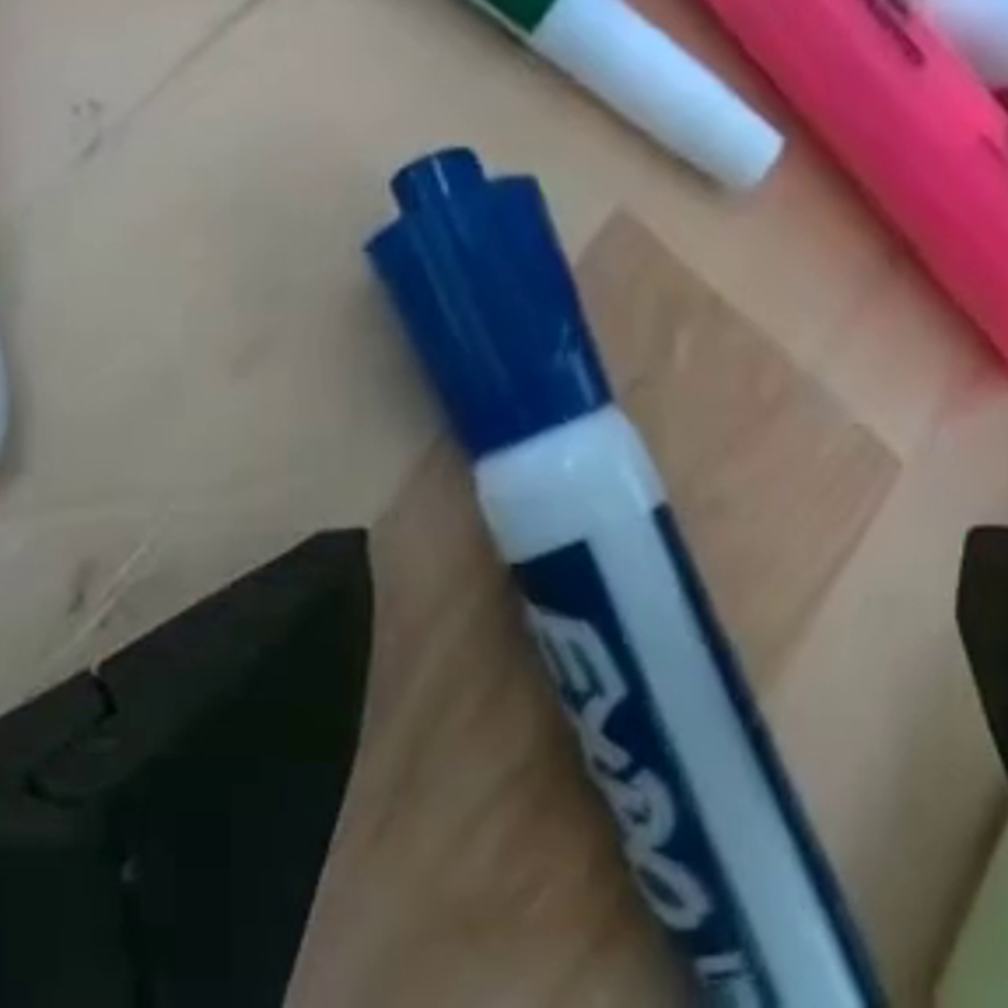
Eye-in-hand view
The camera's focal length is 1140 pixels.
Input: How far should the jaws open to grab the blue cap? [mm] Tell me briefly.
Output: Around 16 mm, I'd say.
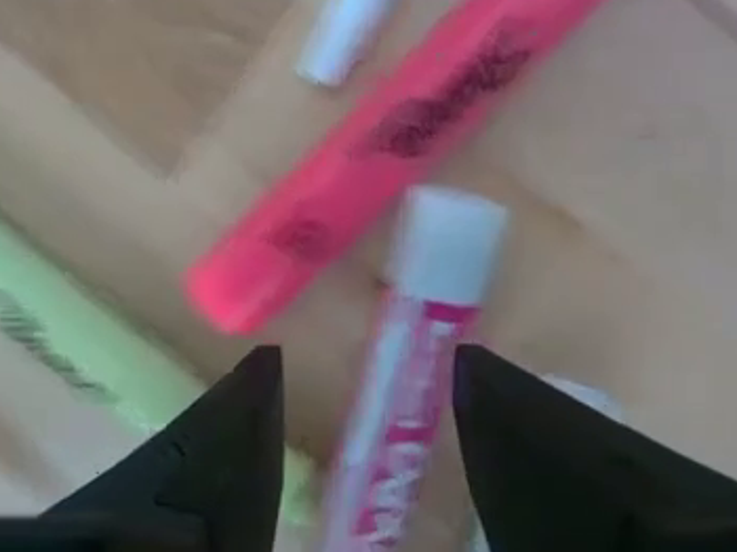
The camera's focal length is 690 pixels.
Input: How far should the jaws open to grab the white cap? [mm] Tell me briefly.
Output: Around 18 mm, I'd say.
